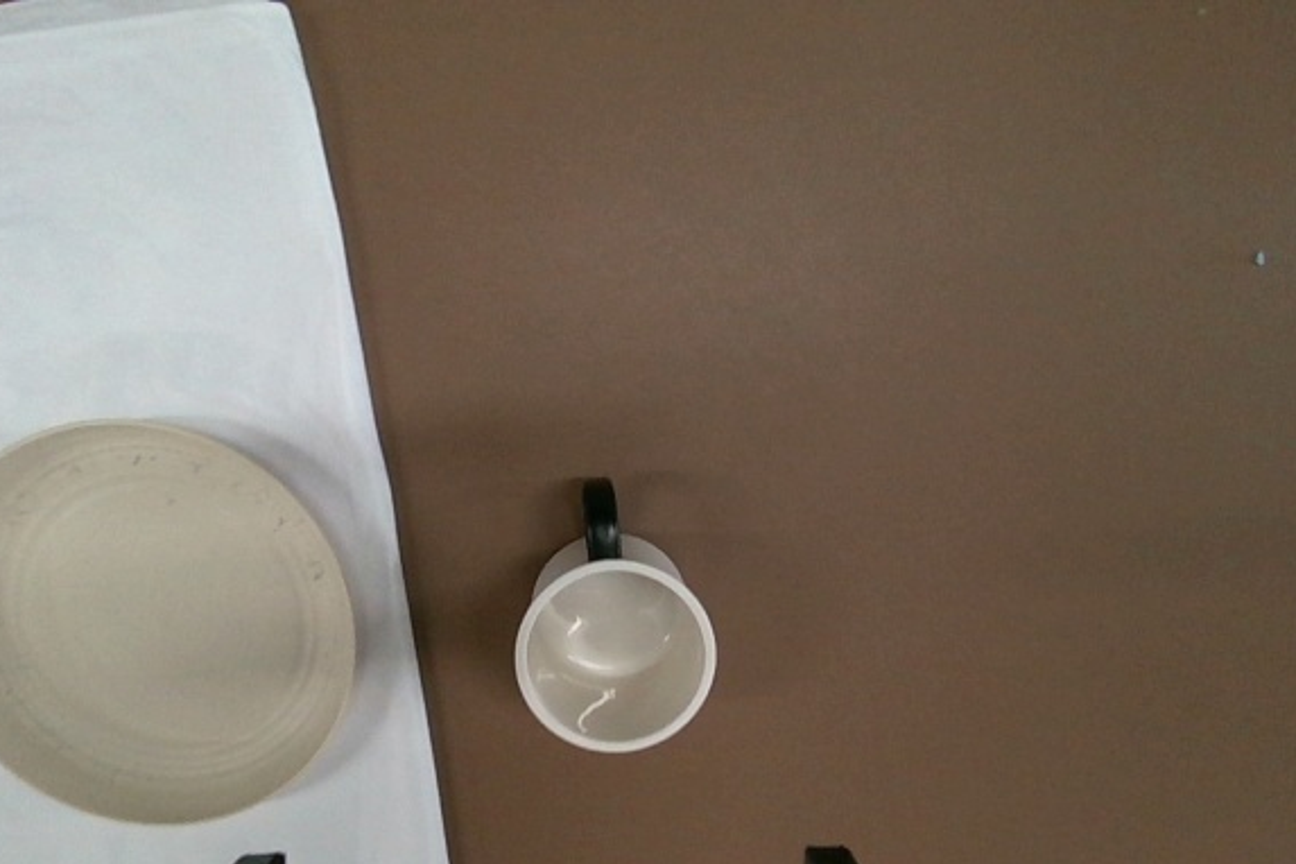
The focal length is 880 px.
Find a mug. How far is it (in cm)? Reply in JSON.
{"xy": [616, 638], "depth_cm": 48.6}
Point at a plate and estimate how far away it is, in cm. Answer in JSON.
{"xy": [134, 598], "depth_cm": 47.9}
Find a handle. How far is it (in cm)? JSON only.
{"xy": [602, 514], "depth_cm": 43.3}
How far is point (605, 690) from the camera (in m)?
0.49
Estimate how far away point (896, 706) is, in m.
0.51
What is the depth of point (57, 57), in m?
0.42
